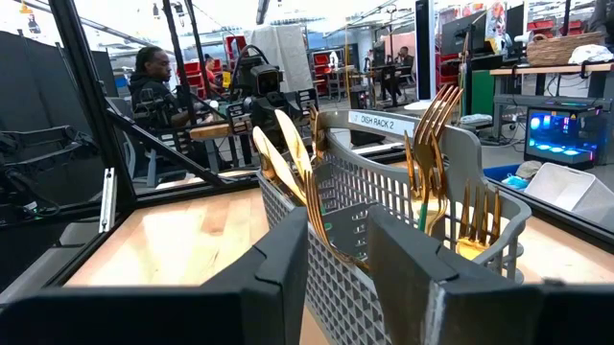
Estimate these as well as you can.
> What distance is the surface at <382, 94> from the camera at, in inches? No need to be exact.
207 in
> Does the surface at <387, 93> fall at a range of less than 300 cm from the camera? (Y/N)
N
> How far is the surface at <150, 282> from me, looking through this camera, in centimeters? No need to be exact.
47 cm
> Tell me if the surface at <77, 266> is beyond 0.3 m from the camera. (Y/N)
Y
